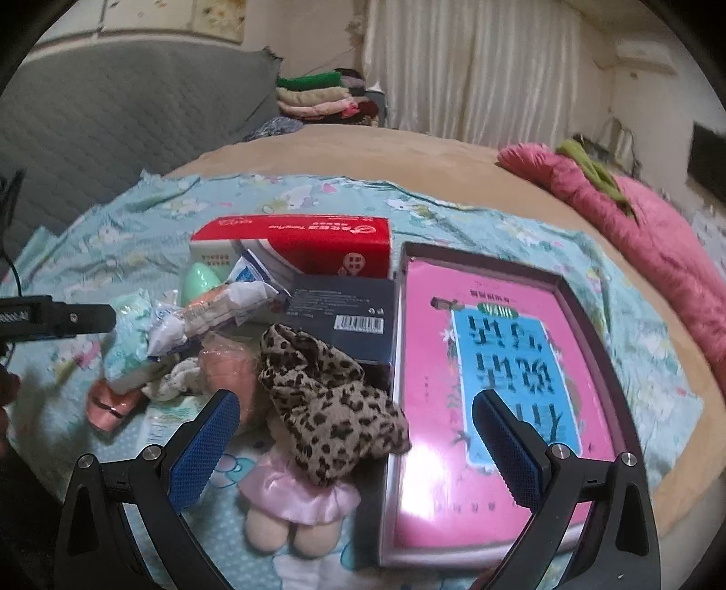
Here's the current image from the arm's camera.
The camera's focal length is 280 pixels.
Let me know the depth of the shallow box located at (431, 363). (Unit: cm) 22.3 cm
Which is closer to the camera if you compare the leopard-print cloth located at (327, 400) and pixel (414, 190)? the leopard-print cloth located at (327, 400)
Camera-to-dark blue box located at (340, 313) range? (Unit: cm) 17.7 cm
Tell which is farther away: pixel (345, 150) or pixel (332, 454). pixel (345, 150)
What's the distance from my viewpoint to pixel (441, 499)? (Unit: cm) 14.0 cm
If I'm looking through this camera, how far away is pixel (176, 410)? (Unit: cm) 14.8 cm
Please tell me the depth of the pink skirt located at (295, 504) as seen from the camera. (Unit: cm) 11.1 cm
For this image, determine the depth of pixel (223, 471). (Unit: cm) 14.5 cm
